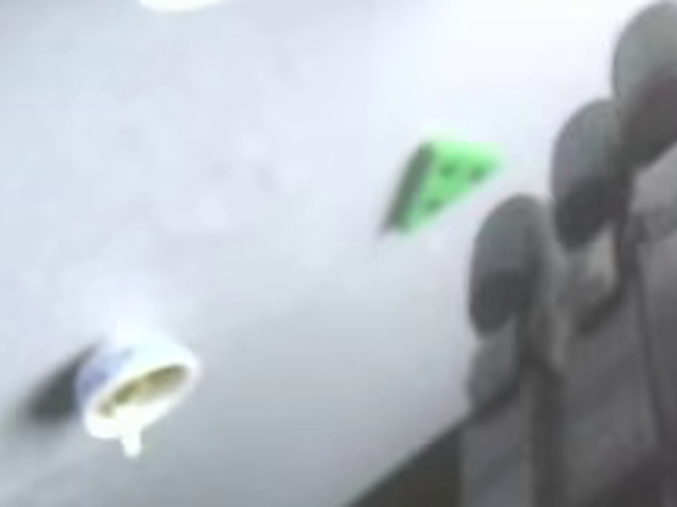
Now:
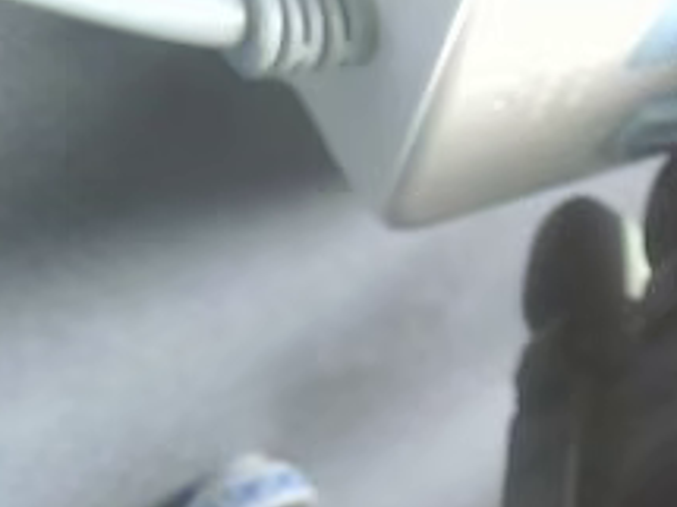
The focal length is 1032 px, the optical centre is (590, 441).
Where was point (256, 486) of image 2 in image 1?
[135, 350]
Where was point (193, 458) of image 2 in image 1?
[72, 323]
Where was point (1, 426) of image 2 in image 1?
out of view
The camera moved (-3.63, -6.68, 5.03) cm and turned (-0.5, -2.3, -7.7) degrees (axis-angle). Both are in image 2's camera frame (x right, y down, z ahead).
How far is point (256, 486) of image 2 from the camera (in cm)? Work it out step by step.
In image 1: (135, 350)
Lens distortion: small
Without the rotation = (135, 350) rotated by (0.5, 2.3, 7.7) degrees = (200, 286)
Shift in y = 286 - 486 = -200 px
Pixels from centre = 286 - 441 = -155 px
Depth = (focal length * move down - pixels from centre * move ahead) / shift = (1032 * (-6.68) - (-155) * 5.03) / (-200) = (-6893.76 - (-779.65)) / (-200) = -6114.11 / (-200) = 30.6 cm
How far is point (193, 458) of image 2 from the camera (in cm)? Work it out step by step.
In image 1: (72, 323)
Lens distortion: small
Without the rotation = (72, 323) rotated by (0.5, 2.3, 7.7) degrees = (143, 252)
Shift in y = 252 - 458 = -206 px
Pixels from centre = 252 - 441 = -189 px
Depth = (focal length * move down - pixels from centre * move ahead) / shift = (1032 * (-6.68) - (-189) * 5.03) / (-206) = (-6893.76 - (-950.67)) / (-206) = -5943.09 / (-206) = 28.8 cm
